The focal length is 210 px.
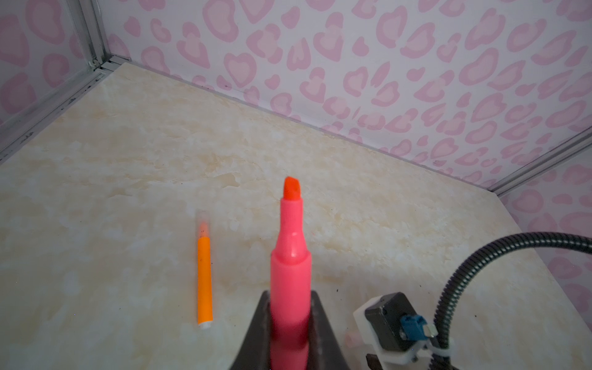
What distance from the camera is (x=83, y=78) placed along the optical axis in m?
0.41

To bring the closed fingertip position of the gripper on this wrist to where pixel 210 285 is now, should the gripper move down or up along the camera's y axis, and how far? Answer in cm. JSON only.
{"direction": "down", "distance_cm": 6.3}

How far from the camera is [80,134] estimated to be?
31.3cm

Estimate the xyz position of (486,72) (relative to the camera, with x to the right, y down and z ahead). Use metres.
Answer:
(0.446, -0.236, 0.466)

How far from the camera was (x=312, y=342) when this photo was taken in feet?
0.20

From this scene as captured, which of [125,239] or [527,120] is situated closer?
[125,239]

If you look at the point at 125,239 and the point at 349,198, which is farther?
the point at 349,198

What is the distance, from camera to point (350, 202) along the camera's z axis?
0.43m

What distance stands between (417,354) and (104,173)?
1.394 ft

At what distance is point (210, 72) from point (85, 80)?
233 mm

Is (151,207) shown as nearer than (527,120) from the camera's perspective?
Yes

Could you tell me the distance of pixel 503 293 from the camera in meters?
0.43

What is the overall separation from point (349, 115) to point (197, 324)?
20.60 inches

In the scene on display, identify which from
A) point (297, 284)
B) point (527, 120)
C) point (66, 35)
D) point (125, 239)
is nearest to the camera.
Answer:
point (297, 284)

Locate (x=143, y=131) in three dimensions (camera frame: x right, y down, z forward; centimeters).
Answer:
(-24.8, -8.5, 35.5)

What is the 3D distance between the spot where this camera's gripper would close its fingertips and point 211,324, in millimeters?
194

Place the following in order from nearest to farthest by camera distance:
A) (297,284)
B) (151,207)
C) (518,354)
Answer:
(297,284)
(151,207)
(518,354)

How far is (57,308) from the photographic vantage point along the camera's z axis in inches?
7.99

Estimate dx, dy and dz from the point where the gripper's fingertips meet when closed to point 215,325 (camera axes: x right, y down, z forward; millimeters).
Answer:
(-83, 100, 144)

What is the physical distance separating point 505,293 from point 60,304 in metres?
0.73

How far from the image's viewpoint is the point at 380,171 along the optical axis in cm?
53.3

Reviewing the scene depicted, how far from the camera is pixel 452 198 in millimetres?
579

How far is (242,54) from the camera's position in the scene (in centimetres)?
45.5

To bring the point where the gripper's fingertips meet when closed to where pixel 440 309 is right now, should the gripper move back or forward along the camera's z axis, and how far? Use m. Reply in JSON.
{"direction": "forward", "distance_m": 0.070}

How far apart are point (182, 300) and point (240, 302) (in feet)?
0.22

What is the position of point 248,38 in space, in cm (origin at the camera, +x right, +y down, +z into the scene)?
(-8.3, -28.6, 43.3)

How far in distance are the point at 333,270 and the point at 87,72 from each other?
0.59m
